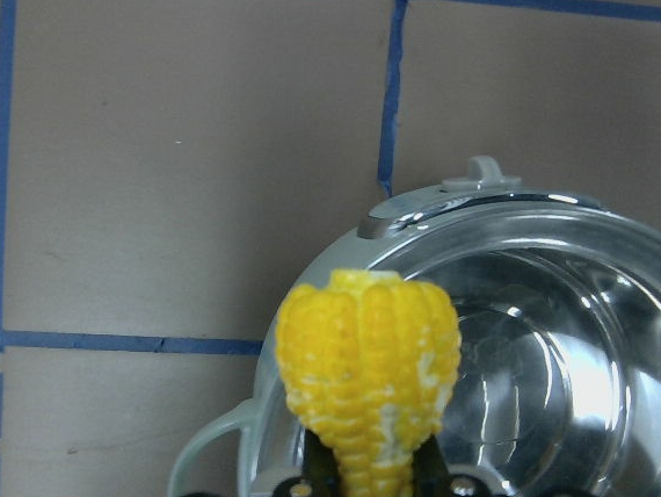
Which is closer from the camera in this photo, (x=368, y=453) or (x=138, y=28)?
(x=368, y=453)

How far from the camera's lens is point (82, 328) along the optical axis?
34.7 centimetres

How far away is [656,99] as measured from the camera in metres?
0.37

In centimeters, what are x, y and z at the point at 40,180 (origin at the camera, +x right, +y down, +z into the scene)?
(-18.5, -4.3, 34.0)

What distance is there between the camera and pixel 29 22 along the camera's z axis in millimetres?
334

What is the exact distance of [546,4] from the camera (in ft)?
1.17

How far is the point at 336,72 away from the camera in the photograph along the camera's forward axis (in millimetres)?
349

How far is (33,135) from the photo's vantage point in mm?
338

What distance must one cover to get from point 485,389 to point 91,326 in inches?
10.01

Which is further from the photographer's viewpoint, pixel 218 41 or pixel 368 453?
pixel 218 41

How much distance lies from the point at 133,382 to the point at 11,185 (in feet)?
0.49

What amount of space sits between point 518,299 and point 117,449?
0.28 m

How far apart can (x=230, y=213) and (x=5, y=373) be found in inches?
7.05

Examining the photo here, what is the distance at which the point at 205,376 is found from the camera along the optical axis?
355mm

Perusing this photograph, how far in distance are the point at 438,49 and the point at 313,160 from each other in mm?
110

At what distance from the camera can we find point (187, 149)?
0.34 m

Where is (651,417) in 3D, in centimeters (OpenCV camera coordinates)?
(17.7, 9.3, 29.8)

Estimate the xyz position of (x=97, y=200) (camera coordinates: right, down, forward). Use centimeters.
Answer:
(-14.9, -3.1, 34.3)

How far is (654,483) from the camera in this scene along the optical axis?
29.4 cm

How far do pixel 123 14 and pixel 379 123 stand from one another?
17.6 centimetres

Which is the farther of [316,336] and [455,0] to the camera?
[455,0]
